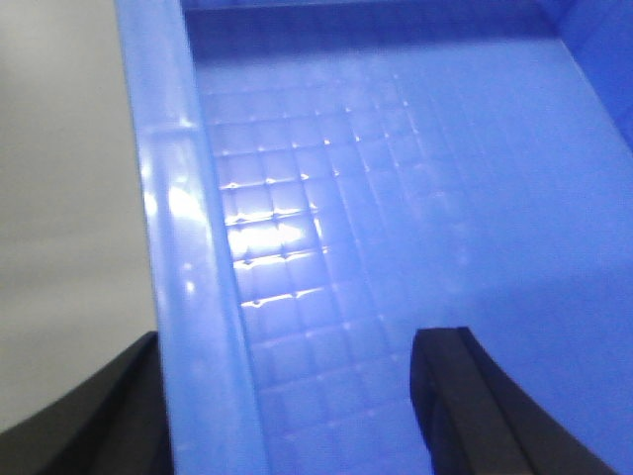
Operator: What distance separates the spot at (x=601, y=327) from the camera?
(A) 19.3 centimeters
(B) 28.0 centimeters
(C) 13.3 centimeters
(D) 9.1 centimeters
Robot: B
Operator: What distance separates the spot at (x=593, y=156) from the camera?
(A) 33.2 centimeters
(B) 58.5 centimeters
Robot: A
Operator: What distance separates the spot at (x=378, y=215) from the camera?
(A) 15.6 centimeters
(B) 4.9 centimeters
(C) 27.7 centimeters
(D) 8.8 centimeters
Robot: C
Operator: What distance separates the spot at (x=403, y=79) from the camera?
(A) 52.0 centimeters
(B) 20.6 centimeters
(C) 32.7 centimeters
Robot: C
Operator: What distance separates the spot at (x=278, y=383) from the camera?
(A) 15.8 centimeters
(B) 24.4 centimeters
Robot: B
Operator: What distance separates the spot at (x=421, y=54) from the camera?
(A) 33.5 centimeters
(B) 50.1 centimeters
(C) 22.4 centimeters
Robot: A
